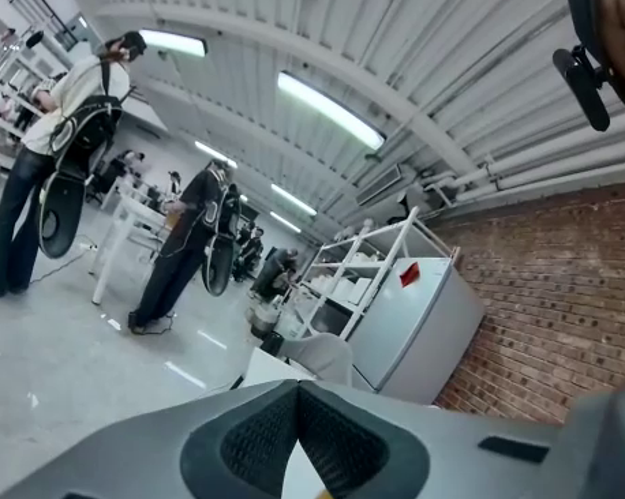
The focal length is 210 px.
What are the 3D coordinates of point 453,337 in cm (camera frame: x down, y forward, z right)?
(53.0, 111.0, 91.2)

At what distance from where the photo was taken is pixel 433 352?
1.063 meters

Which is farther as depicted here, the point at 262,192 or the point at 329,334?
the point at 262,192

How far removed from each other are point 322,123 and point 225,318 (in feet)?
10.007

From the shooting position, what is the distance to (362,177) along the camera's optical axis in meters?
3.465

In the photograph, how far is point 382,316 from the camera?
133.0cm

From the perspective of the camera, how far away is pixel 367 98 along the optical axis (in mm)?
2007

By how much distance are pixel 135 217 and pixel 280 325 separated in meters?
2.123

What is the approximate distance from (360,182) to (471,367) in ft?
10.485

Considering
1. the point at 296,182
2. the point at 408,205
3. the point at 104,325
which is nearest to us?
the point at 104,325

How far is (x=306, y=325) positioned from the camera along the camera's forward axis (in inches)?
92.44

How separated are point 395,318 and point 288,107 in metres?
3.074

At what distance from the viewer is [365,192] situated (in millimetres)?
3254

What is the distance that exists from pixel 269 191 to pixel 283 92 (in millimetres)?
2603

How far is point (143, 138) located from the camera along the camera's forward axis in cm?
419.3

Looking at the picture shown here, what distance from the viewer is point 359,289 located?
6.240ft

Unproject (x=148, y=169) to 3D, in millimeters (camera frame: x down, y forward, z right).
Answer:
(-2202, 4301, -4143)

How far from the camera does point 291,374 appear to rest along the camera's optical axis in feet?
1.536

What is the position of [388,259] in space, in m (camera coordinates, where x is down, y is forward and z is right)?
(0.075, 1.641, 0.616)

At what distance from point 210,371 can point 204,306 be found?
1.324 meters

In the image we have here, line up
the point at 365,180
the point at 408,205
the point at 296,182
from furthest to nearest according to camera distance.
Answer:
1. the point at 296,182
2. the point at 365,180
3. the point at 408,205

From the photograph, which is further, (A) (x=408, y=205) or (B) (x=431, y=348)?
(A) (x=408, y=205)
